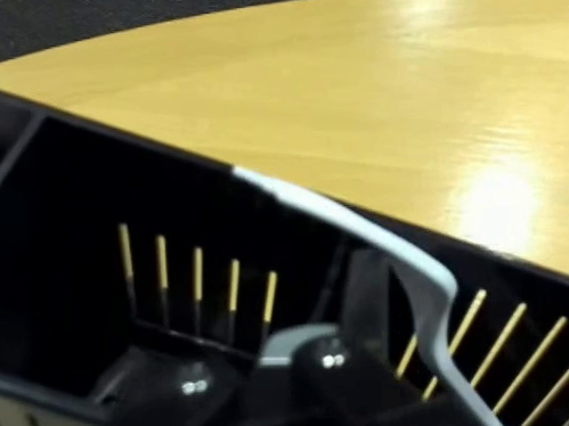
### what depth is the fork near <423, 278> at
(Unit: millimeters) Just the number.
200

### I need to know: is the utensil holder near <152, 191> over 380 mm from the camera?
no

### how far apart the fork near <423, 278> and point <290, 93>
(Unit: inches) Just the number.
7.8

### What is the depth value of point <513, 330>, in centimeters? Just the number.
21.9

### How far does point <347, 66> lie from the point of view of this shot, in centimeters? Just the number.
39.7

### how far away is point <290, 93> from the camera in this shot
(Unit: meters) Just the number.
0.382

